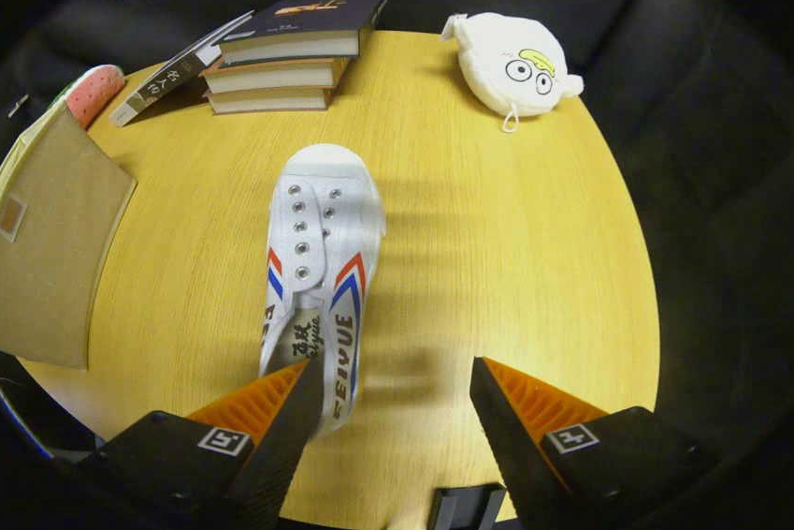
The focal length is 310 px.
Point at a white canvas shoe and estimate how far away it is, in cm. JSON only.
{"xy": [323, 265], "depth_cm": 19.9}
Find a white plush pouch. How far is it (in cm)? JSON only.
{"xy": [514, 73], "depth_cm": 28.5}
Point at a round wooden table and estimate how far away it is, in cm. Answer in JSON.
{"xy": [504, 273], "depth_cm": 26.1}
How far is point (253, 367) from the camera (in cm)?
20.9
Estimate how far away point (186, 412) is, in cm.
18.0
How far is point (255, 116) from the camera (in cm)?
32.9
